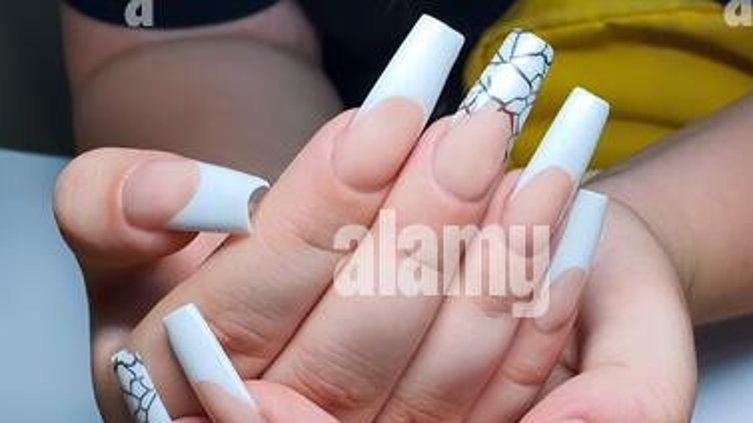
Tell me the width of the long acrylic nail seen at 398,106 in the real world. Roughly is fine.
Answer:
Roughly 0.01 metres.
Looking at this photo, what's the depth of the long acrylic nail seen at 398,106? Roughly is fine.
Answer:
Roughly 0.28 metres.
